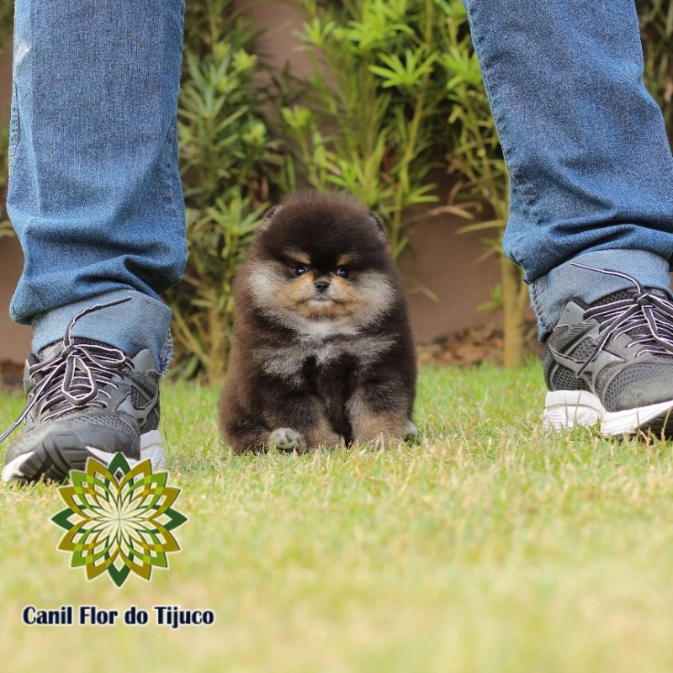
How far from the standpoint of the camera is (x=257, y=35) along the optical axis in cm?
509

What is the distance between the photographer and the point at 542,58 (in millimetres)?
2172

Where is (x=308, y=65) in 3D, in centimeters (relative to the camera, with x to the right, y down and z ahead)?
(-16, -158, 518)

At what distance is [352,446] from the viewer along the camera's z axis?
7.25ft

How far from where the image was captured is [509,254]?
234 centimetres

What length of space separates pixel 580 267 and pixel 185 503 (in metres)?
1.13

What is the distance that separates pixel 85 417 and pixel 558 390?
45.3 inches

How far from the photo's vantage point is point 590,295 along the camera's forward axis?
2.14 metres

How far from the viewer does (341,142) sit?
199 inches

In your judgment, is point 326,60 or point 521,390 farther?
point 326,60

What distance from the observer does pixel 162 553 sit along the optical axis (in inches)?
51.4

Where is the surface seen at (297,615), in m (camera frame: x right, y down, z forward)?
(-0.05, 0.32, 1.03)

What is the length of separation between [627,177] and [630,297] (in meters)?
0.29

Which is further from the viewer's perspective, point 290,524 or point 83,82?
point 83,82

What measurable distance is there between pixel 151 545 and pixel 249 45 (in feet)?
14.0

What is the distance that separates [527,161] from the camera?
220 cm

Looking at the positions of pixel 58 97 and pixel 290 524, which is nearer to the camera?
pixel 290 524

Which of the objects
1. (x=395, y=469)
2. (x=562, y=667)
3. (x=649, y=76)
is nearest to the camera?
(x=562, y=667)

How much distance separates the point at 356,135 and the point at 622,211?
2995 millimetres

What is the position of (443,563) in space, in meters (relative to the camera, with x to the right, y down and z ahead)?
(0.14, 0.30, 1.18)

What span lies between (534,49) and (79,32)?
1075 millimetres

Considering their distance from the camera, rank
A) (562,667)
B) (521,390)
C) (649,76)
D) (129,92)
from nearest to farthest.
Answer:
(562,667)
(129,92)
(521,390)
(649,76)

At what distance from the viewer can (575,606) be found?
1.01 metres
